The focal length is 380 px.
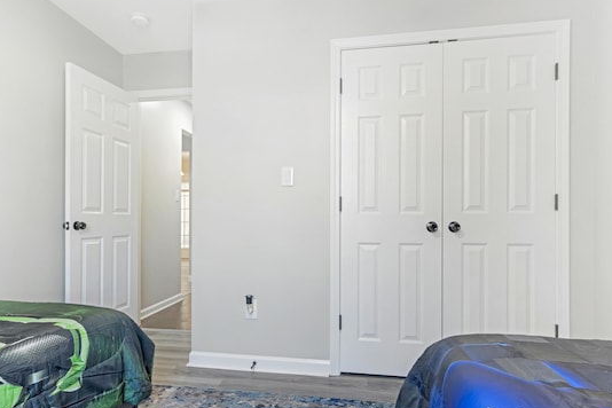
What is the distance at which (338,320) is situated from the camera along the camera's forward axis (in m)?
2.38

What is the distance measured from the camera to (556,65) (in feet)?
7.43

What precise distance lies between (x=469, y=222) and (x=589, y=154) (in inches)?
28.7

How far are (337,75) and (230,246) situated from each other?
4.26 ft

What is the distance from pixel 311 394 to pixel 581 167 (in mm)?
1961

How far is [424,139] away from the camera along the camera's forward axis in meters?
2.36

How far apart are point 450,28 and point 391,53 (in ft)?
1.19

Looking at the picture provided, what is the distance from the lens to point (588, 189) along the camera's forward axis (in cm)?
221

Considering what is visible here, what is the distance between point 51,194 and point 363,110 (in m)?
2.21

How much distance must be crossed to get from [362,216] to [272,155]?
701 mm

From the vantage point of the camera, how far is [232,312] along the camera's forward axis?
2.47 meters

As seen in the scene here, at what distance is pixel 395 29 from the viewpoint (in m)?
2.40

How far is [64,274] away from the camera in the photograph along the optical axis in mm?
2654

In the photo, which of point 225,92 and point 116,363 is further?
point 225,92

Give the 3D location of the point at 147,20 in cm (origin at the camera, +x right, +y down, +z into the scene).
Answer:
(-118, -136, 281)

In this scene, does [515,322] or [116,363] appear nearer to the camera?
[116,363]

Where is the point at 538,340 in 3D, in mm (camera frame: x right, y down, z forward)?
(663, 394, 1113)

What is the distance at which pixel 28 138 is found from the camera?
2.40 m

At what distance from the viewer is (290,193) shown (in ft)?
8.08

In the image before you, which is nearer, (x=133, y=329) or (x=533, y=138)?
(x=133, y=329)

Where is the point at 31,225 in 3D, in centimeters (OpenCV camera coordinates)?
(-181, 14, 241)
